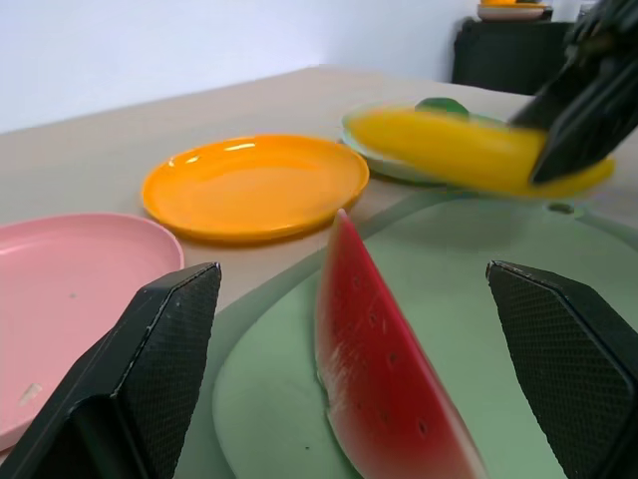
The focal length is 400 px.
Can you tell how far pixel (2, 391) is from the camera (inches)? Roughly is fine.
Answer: 7 in
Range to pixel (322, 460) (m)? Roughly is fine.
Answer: 0.15 m
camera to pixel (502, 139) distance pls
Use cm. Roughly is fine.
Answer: 18 cm
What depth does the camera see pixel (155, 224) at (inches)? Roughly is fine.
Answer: 11 in
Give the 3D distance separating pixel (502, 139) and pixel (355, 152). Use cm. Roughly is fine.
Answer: 20 cm
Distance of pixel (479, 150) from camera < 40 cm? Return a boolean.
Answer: true
